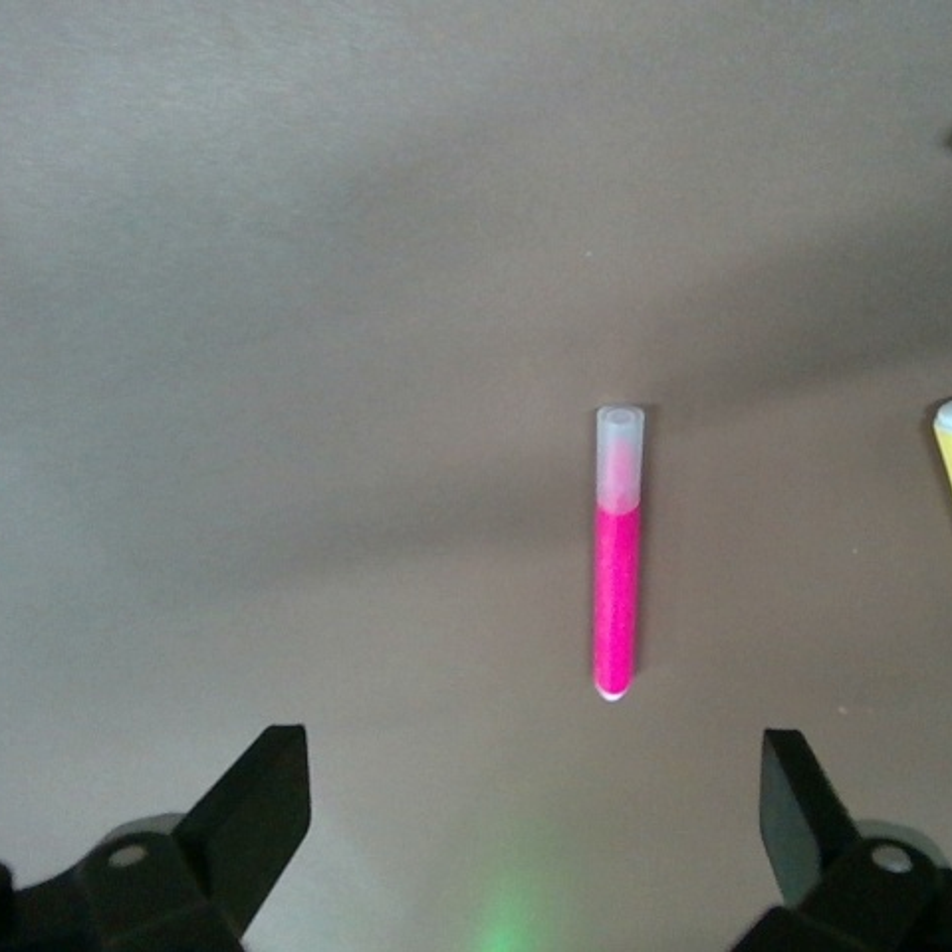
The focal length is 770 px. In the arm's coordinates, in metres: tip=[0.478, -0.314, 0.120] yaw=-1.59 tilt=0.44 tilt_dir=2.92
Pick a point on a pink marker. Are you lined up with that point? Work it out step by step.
Pink marker: at (617, 558)
Where the gripper would land: (585, 482)
Error right in the image ≈ 0.012 m
Error up in the image ≈ -0.026 m
Image right, in the arm's axes = (cos(yaw), sin(yaw)) = (cos(-1.59), sin(-1.59)) = (-0.019, -1.000)
Image up, in the arm's axes = (-sin(yaw), cos(yaw)) = (1.000, -0.019)
Move = error right · image right + error up · image up = 0.012 · (-0.019, -1.000) + (-0.026) · (1.000, -0.019) = (-0.026, -0.012) m
New position = tip + move = (0.478, -0.314) + (-0.026, -0.012) = (0.452, -0.326) m
Distance to move = √((-0.026)² + (-0.012)²) = 0.029 m
Lined up (within 0.02 m)? 0.029 ≥ 0.02, so no
